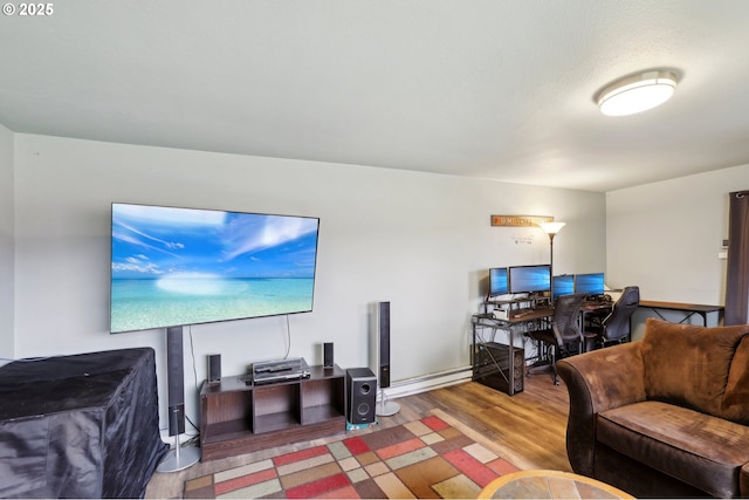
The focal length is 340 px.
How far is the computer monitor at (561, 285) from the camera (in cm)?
429.3
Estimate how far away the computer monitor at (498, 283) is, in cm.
382.2
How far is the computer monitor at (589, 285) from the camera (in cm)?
448.4
